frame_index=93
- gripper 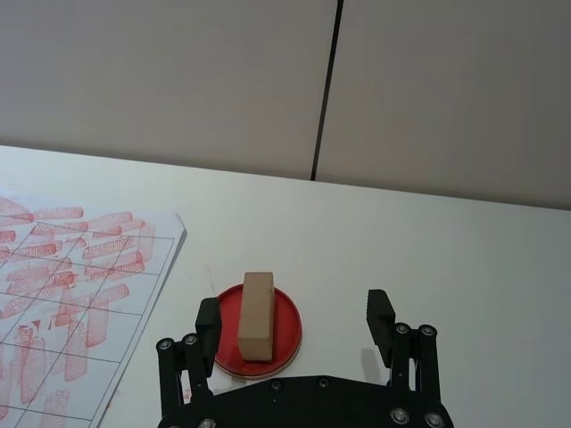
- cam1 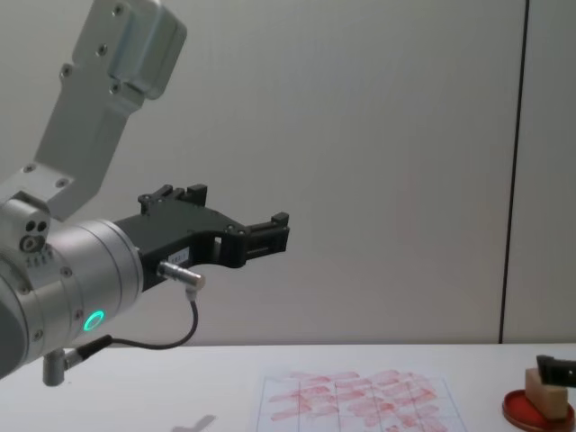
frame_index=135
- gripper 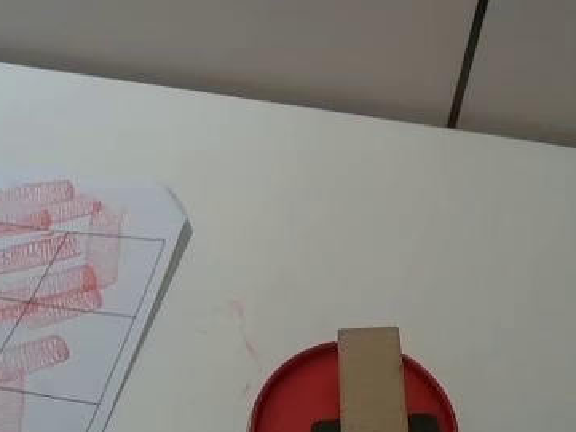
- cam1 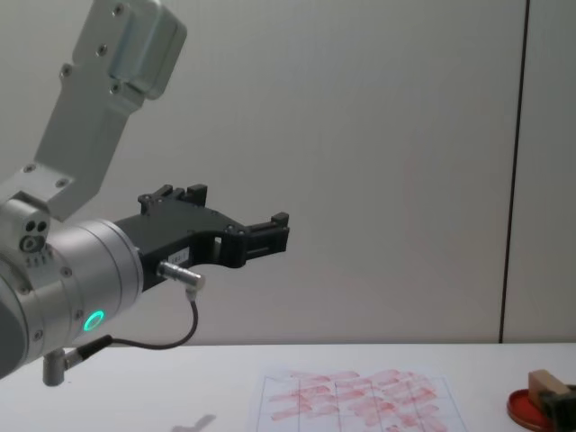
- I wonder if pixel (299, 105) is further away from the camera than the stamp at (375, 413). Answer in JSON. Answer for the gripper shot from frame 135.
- {"estimate": true}
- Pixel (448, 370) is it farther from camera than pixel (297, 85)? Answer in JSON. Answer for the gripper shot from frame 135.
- {"estimate": false}
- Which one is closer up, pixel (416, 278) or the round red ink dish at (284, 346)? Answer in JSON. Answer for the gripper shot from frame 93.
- {"estimate": "round red ink dish at (284, 346)"}
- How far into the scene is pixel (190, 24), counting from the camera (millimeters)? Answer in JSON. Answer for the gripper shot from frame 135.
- {"estimate_mm": 325}
